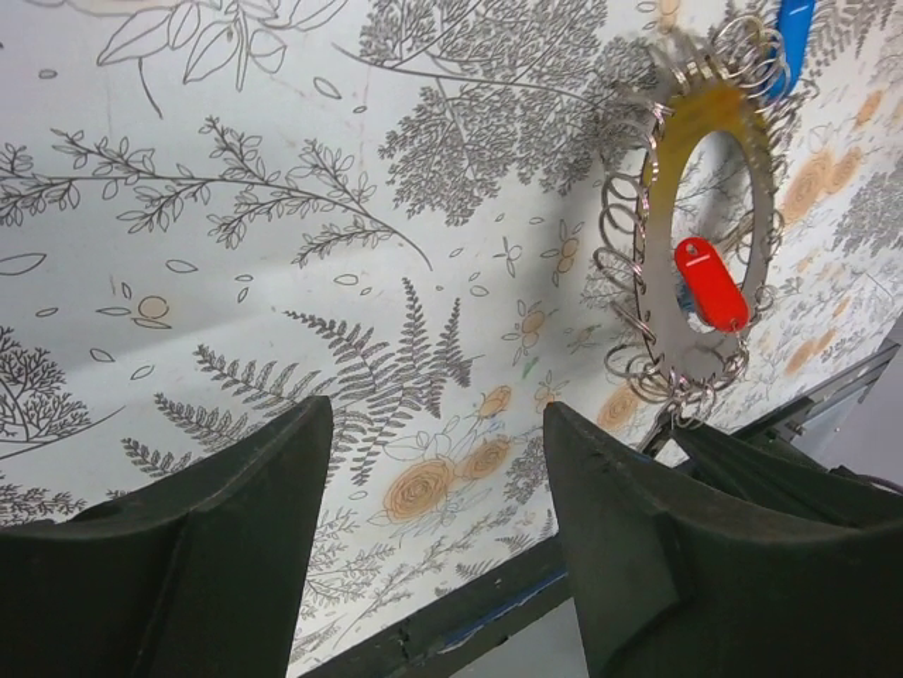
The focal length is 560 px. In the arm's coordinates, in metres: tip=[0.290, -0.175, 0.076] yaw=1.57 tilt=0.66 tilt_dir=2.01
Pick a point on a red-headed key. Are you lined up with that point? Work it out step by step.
Red-headed key: at (723, 307)
Spot straight below the gripper: (338, 314)
Gap right in the image ≈ 0.164 m
Gap up in the image ≈ -0.029 m
Image right, in the arm's axes = (cos(yaw), sin(yaw)) = (cos(1.57), sin(1.57)) = (0.001, 1.000)
Image up, in the arm's axes = (-sin(yaw), cos(yaw)) = (-1.000, 0.001)
Move = gap right × image right + gap up × image up = 0.164 × (0.001, 1.000) + (-0.029) × (-1.000, 0.001) = (0.029, 0.164) m
Goal = tip + move = (0.290, -0.175) + (0.029, 0.164) = (0.319, -0.011) m
Distance to move = √(0.029² + 0.164²) = 0.167 m
Lined up (within 0.02 m)? 0.167 ≥ 0.02, so no
